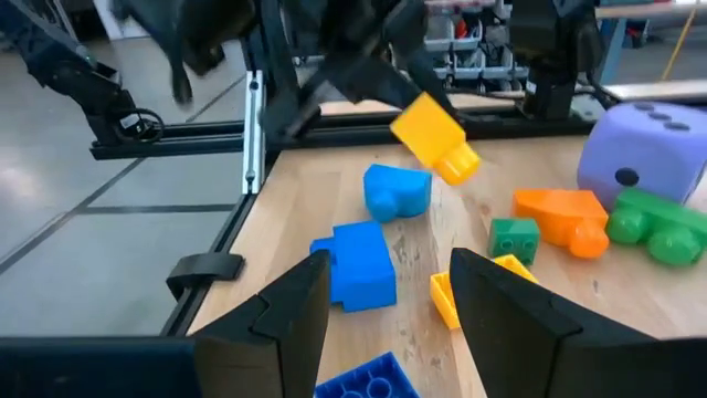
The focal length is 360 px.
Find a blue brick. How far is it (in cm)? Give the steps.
Location: (397, 191)
Endpoints: (364, 191), (430, 198)
Apparent size = sqrt((430 - 364)^2 + (198 - 191)^2) = 66 px
Physical size ≈ 6.3 cm
Depth = focal length * physical size / apparent size = 360 * 6.3 / 66 = 34.4 cm
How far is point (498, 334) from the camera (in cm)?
7.5
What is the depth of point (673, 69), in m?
2.87
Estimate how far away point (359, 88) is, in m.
0.23
